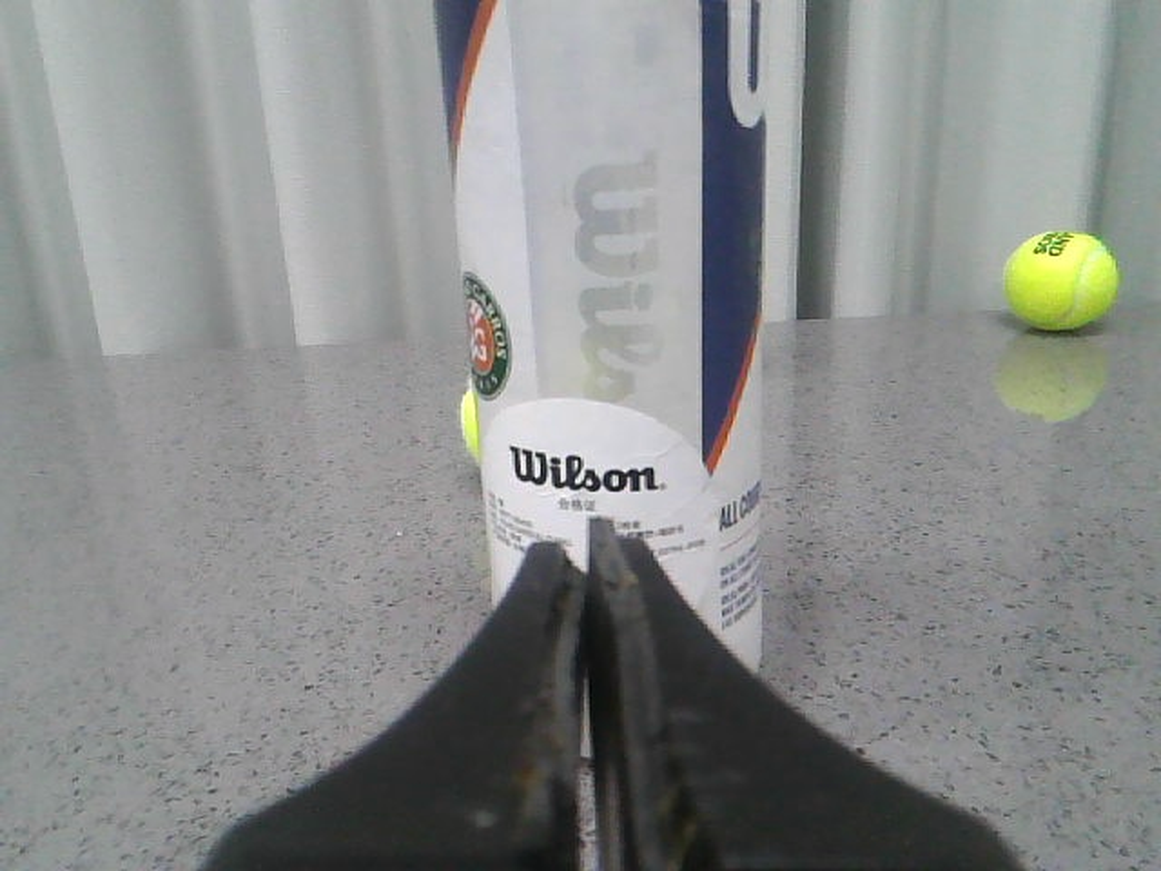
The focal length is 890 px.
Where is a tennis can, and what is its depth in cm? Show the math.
Location: (617, 309)
Edge pixels: (468, 336), (759, 336)
Size in pixels = 759 − 468 = 291 px
Real size ≈ 6.8 cm
Distance from the camera = focal length × real size ÷ size in pixels = 890 × 6.8 ÷ 291 = 20.8 cm
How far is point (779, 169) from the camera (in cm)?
62.9
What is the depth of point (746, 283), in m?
0.200
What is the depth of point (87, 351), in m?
0.668
